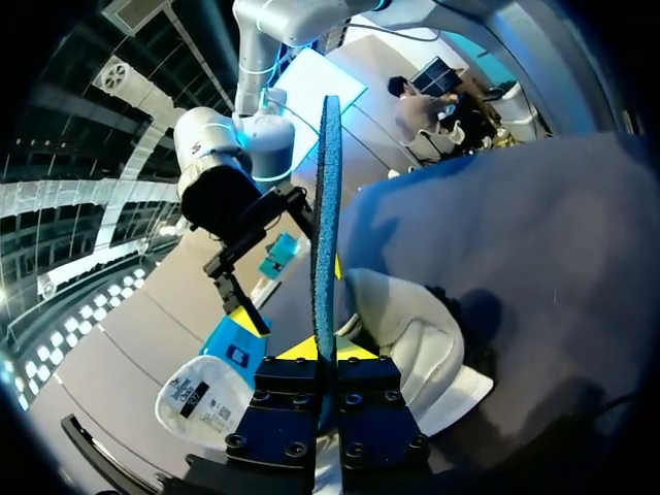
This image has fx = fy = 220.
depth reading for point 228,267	0.22 m.
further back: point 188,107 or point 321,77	Point 188,107.
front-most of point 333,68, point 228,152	Point 228,152.
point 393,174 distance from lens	1.80 m.
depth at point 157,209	5.54 m.
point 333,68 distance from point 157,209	7.17 m.
